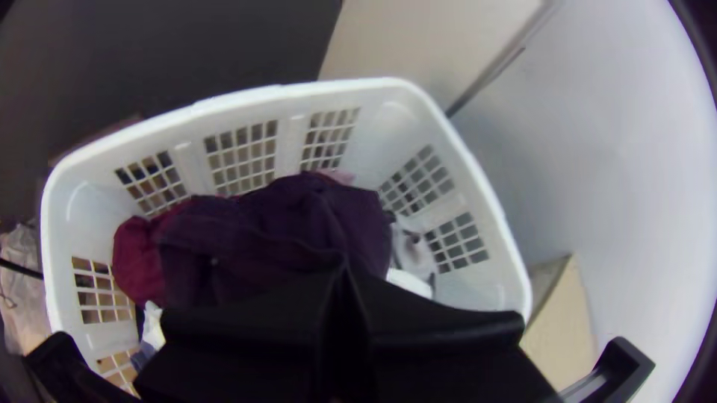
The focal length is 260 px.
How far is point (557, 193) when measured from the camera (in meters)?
0.374

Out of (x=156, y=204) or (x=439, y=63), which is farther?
(x=439, y=63)

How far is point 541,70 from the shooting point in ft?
1.035

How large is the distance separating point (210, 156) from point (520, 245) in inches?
24.50

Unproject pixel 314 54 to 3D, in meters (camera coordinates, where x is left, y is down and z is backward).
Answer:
(0.102, -0.613, -0.905)

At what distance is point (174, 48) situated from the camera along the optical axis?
0.574 metres

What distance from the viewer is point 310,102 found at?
0.320 metres

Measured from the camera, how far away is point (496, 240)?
12.55 inches

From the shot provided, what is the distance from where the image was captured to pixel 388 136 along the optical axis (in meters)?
0.425

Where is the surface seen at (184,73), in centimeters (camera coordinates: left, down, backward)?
(54.7, -46.7, -69.4)

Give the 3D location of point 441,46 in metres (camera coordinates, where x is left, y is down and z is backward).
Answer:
(-0.240, -0.379, -0.491)

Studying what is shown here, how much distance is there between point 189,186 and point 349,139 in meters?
0.268

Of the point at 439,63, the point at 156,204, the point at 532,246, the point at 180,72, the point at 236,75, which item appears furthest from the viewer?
the point at 236,75

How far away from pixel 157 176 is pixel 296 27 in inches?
29.58

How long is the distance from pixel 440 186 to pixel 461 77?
0.995 ft

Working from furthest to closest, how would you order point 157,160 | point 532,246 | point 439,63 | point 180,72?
1. point 180,72
2. point 439,63
3. point 532,246
4. point 157,160

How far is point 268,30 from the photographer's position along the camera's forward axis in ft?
2.302

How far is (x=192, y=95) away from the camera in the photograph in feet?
2.689

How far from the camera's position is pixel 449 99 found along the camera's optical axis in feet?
1.772

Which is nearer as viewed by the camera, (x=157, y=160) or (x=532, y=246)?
(x=157, y=160)

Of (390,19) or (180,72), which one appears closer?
(390,19)

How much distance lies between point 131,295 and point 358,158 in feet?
1.478

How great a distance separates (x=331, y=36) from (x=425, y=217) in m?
0.817
